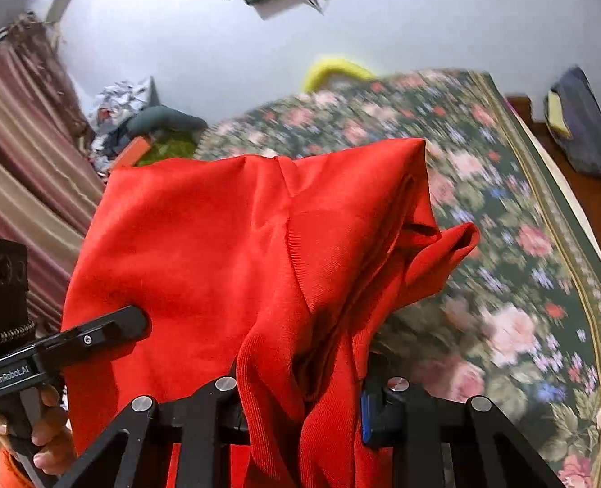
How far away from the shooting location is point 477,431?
0.049 meters

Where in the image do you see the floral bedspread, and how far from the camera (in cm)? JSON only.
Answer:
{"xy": [519, 281], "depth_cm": 21.9}

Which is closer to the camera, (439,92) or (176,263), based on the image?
(176,263)

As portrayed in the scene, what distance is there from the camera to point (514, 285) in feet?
0.714

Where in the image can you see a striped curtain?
(5, 155)

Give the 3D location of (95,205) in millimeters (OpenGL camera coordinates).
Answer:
(-1372, 283, -1469)

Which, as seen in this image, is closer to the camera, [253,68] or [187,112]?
[253,68]

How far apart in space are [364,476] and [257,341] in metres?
0.058

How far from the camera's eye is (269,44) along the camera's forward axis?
1.063 meters

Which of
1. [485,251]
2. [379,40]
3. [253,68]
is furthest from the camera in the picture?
[253,68]

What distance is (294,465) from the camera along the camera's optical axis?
0.068 metres

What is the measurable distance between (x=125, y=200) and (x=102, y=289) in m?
0.060

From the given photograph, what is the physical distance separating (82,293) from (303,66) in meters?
1.334

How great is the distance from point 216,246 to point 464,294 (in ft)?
0.704

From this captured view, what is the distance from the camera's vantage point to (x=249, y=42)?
41.98 inches

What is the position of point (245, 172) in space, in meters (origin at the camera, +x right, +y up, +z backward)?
(-0.033, 0.043, -0.161)

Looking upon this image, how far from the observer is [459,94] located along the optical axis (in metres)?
0.412

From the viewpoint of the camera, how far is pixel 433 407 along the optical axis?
0.061 meters

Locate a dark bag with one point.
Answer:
(582, 123)

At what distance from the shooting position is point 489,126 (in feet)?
1.212
